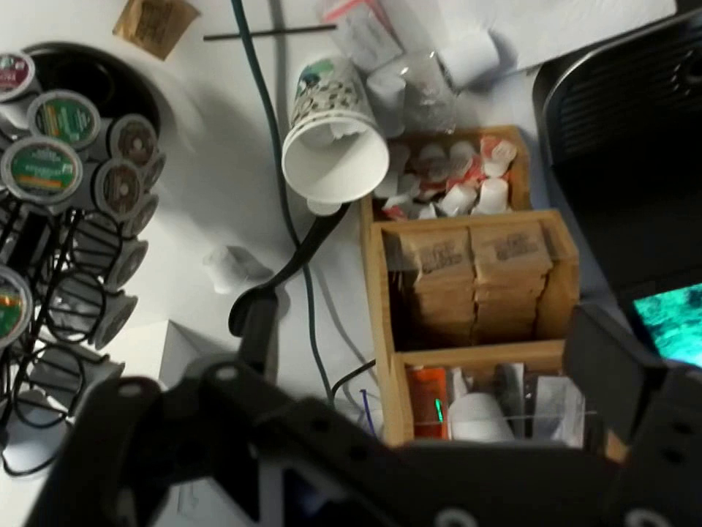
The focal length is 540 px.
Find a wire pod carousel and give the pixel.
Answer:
(16, 249)

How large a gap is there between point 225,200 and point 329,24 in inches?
9.45

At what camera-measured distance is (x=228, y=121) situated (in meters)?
0.544

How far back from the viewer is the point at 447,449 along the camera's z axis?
0.096 m

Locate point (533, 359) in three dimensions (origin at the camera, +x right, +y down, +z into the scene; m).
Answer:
(0.134, 0.071, 0.405)

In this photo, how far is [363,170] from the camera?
46.7 centimetres

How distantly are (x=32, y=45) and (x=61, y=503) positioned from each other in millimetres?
512

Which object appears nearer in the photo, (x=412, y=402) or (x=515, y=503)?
(x=515, y=503)

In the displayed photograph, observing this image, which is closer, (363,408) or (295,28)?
(295,28)

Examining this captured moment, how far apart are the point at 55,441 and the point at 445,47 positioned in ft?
1.491

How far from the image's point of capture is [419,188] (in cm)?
57.8

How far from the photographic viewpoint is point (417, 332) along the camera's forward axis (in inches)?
20.76

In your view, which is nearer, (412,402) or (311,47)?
(412,402)

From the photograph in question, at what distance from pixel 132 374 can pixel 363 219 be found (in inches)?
16.87

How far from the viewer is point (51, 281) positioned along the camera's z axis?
373 mm

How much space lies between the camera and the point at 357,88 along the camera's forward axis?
463 mm

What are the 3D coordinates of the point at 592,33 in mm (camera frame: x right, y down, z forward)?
(214, -205, 492)

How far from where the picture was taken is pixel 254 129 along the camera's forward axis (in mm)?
553
